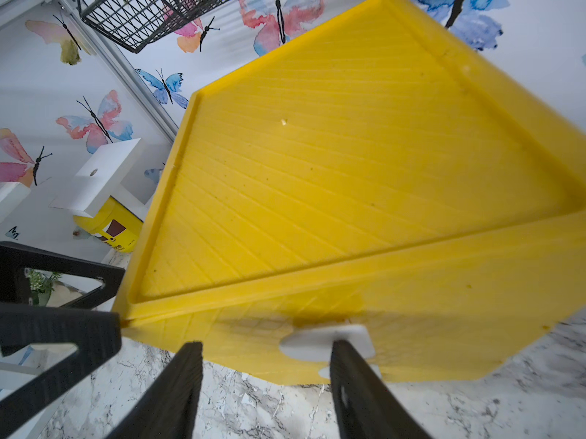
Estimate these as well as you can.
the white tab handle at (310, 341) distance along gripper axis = 0.3 inches
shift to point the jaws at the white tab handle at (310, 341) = 0.8 inches right, 0.0 inches up
